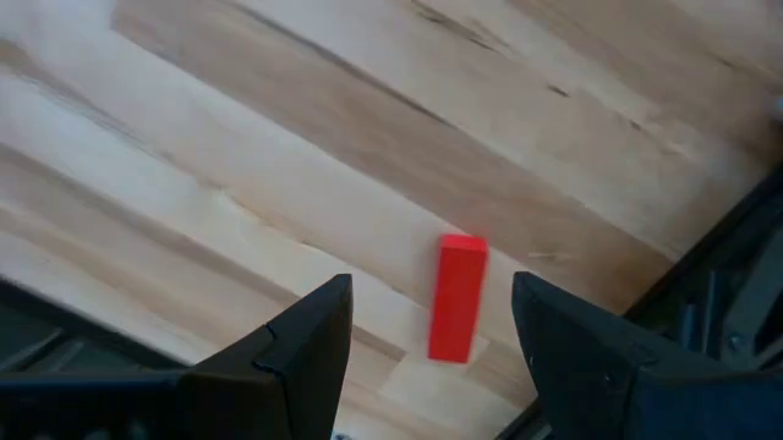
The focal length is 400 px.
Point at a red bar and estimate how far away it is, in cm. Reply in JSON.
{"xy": [459, 297], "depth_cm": 21.6}
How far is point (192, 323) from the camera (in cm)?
25.6
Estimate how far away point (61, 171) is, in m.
0.22
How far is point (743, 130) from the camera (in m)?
0.18
